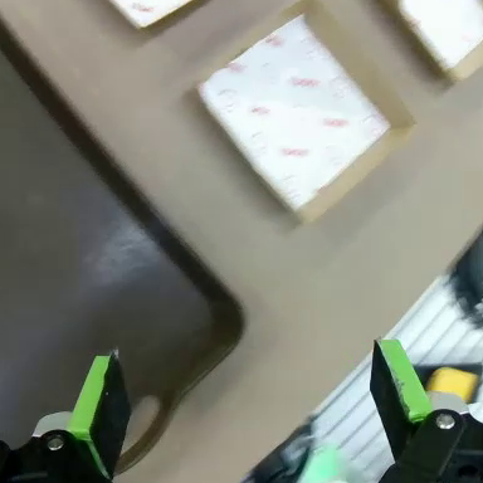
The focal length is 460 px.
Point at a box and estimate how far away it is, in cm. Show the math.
Position in the image: (306, 107)
Edges: (246, 37), (365, 175)
Apparent size = √((365 - 246)² + (175 - 37)²) = 182 px
Physical size ≈ 15.5 cm
Depth = focal length · physical size / apparent size = 460 · 15.5 / 182 = 39.2 cm
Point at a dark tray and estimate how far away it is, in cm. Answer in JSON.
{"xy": [15, 262], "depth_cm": 31.9}
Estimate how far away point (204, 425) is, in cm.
35.2
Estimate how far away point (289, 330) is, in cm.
37.3
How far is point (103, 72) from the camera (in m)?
0.342
